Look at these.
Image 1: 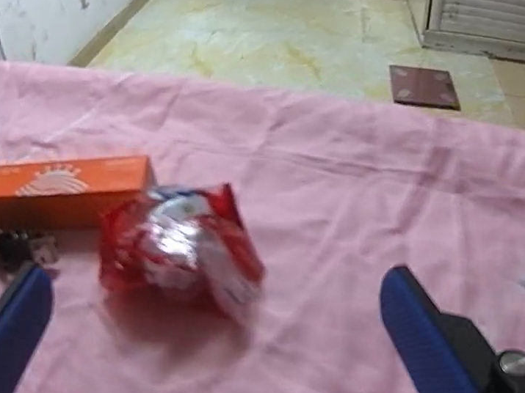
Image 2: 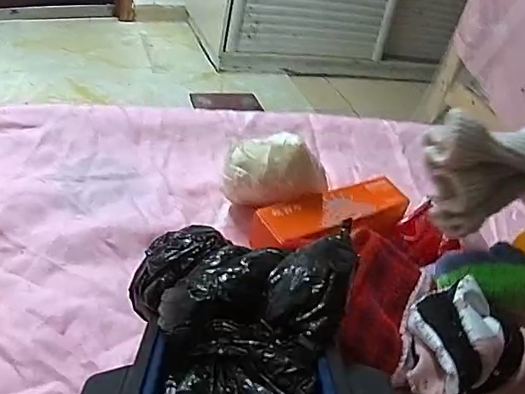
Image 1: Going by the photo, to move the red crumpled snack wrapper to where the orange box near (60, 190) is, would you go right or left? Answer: Left.
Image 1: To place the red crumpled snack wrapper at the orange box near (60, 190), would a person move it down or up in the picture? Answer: Up.
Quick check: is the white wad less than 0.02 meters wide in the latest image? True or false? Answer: False.
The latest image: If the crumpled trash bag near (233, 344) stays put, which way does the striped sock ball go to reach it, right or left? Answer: Left.
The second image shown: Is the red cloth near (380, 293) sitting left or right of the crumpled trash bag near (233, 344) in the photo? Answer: Right.
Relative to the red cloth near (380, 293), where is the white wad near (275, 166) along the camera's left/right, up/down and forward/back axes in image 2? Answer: Left: 0.037 meters; up: 0.054 meters; forward: 0.061 meters.
